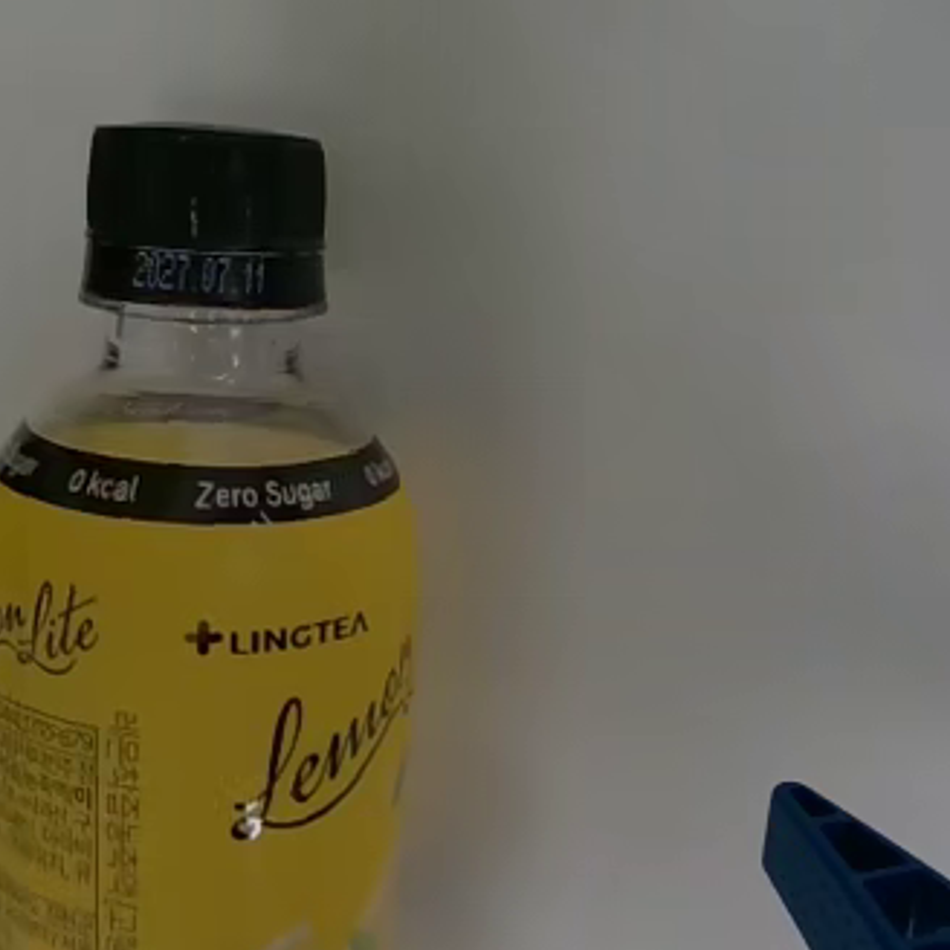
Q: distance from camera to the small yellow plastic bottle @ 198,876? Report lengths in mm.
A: 140
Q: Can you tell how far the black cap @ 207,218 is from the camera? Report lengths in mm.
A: 137
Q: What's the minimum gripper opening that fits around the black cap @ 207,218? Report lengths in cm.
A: 3.0
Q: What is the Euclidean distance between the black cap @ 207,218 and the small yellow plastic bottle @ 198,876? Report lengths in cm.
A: 8.1
